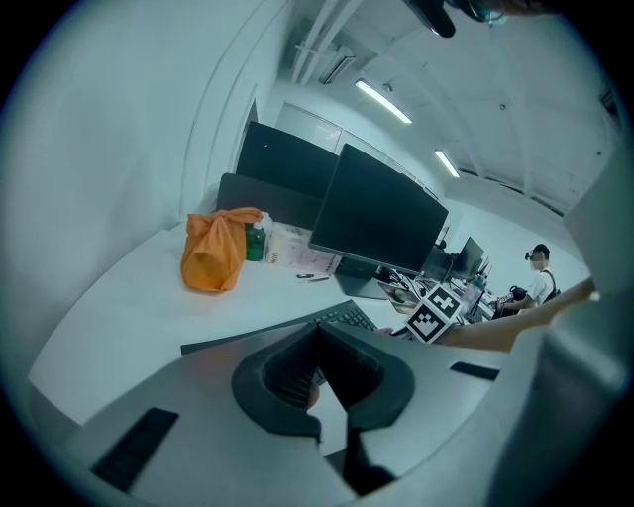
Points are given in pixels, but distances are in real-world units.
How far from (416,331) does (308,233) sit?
17.01 inches

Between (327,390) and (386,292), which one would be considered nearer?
(327,390)

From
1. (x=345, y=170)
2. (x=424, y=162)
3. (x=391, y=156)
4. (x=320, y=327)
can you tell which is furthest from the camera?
(x=424, y=162)

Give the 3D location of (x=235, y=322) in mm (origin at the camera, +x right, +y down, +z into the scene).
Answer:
(-162, 141, 265)

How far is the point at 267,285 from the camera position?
0.405 meters

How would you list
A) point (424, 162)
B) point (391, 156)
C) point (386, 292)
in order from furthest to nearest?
point (424, 162), point (391, 156), point (386, 292)

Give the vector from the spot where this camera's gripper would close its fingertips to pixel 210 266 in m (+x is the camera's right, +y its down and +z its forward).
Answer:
(-0.224, -0.023, 0.161)

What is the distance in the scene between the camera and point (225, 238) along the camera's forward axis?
1.011 ft

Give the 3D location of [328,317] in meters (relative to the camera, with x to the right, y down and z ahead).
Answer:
(0.030, 0.155, 0.339)

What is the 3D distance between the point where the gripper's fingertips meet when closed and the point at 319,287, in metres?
0.381

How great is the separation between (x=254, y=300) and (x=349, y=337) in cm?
31.2

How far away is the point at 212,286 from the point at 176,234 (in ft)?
1.169

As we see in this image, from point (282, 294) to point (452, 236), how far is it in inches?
208.38

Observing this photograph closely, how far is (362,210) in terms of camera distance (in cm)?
43.6

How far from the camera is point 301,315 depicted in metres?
0.350

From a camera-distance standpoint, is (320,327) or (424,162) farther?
(424,162)

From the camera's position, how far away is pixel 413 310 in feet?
0.748

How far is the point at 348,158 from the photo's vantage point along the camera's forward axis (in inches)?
14.45

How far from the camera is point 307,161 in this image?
21.78 inches

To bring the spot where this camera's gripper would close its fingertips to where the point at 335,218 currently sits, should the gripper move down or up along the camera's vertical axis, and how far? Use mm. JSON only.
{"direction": "up", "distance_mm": 153}

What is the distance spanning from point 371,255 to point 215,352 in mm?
519

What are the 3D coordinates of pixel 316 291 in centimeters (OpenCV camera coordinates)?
(0.3, 12.3, 45.9)

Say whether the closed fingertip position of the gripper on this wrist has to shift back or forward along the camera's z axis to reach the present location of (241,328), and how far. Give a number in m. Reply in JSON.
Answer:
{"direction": "forward", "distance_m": 0.149}

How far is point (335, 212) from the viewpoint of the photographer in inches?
16.67

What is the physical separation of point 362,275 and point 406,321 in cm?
39.8

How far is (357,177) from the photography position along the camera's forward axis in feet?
1.287

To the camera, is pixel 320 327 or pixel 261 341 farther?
pixel 320 327
